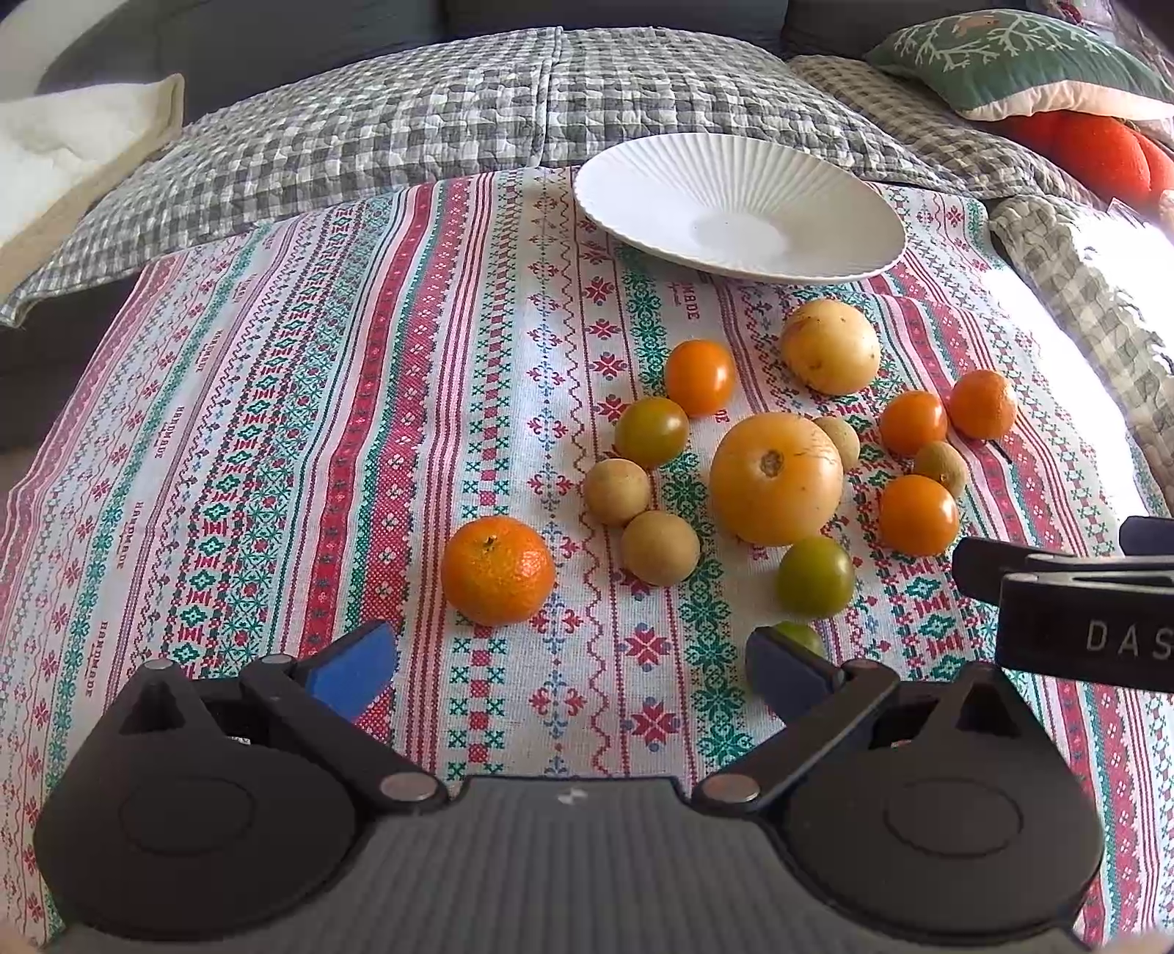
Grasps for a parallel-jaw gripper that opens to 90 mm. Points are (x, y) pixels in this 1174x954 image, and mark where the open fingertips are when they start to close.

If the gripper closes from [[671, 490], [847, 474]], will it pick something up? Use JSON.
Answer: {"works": true}

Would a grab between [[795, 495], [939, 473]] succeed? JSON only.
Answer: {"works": false, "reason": "finger_hits_object"}

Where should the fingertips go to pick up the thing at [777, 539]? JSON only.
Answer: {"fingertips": [[698, 454], [879, 589]]}

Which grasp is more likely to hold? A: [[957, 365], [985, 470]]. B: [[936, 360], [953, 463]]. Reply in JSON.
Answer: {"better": "A", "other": "slips"}

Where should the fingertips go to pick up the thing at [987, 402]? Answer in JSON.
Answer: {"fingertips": [[935, 379], [1018, 451]]}

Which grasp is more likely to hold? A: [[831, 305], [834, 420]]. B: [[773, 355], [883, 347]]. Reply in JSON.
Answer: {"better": "B", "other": "blocked"}

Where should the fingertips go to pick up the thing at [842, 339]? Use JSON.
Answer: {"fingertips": [[771, 343], [883, 352]]}

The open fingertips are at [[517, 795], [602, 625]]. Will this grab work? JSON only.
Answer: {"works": false, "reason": "misses"}

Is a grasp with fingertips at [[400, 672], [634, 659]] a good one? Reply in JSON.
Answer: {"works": false, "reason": "misses"}

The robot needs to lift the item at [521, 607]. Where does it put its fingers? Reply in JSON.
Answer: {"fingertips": [[427, 619], [578, 553]]}

